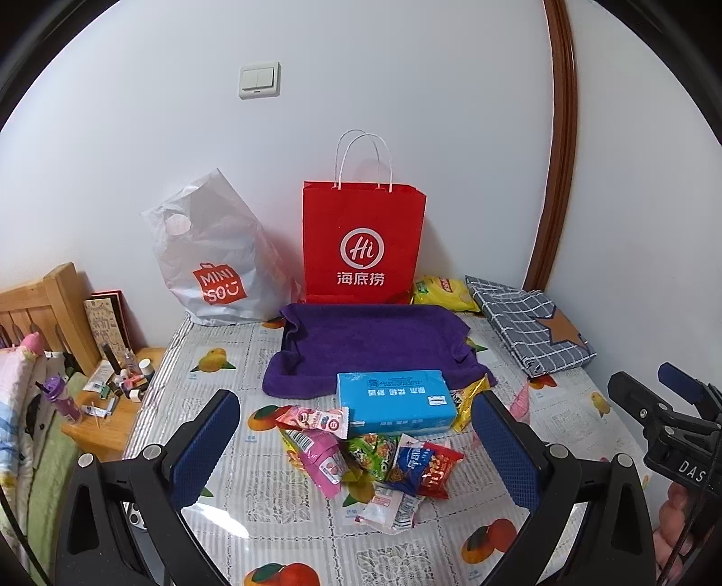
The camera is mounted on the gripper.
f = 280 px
The distance of the fruit-print table at (271, 505) from the snack packets at (370, 455) is about 135 millimetres.
Straight-line distance, the point at (296, 292) to the point at (199, 209): 294 millimetres.
The point at (497, 516) and the point at (160, 378) sit about 563 millimetres from each other.
In this photo, of the fruit-print table at (271, 505) and the point at (160, 378), the one closer to the camera is the fruit-print table at (271, 505).
The z-distance from the camera to the snack packets at (370, 455) is 298 millimetres.
The camera is separated from the point at (454, 322) by 550 millimetres.
The distance between the lens and the point at (497, 516) is 243 millimetres.
